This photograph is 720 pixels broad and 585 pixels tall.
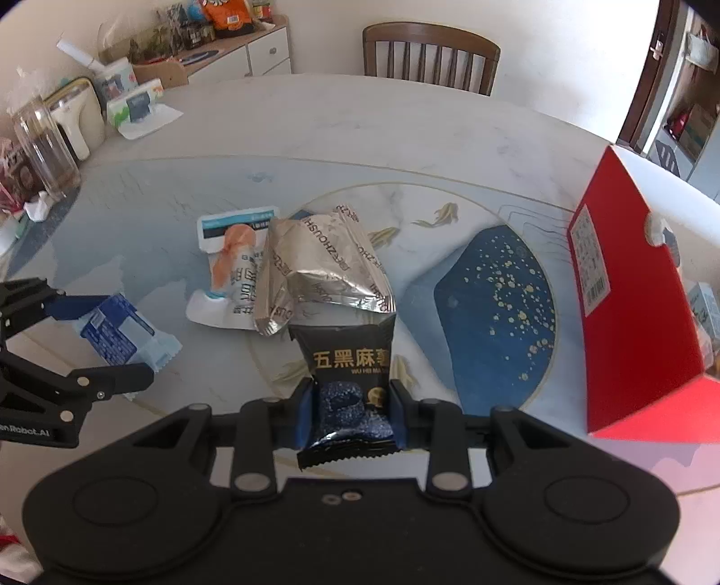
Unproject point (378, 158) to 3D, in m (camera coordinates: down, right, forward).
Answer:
(-0.159, 0.025, 0.328)

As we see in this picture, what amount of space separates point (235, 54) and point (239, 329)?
0.840 metres

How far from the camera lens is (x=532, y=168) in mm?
330

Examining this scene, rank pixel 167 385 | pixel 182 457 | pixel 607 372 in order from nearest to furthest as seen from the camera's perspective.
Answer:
pixel 182 457
pixel 607 372
pixel 167 385

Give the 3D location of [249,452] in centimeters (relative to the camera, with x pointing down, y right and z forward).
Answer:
(3.0, -2.2, 6.6)

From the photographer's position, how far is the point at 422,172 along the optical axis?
1.032 ft

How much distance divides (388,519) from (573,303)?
250 mm

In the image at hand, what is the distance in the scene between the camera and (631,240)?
0.529ft

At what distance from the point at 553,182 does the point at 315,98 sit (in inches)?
13.50

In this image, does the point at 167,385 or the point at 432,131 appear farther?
the point at 432,131

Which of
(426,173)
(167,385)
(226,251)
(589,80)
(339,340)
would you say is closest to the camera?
(339,340)

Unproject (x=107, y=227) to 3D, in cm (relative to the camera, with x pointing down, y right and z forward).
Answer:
(-9.3, -27.3, 29.2)

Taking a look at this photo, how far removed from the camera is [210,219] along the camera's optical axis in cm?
24.6

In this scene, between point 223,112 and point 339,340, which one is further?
point 223,112

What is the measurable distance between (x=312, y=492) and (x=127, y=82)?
81.0 centimetres

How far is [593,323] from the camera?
20.2 cm

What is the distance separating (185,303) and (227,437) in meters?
0.184

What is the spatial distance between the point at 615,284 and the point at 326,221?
203 millimetres

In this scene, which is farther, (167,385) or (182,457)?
(167,385)

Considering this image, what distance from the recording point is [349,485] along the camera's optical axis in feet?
0.192

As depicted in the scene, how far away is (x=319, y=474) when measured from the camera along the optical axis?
161 millimetres

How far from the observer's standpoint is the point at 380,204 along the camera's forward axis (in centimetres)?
28.6

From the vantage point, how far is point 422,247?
260mm
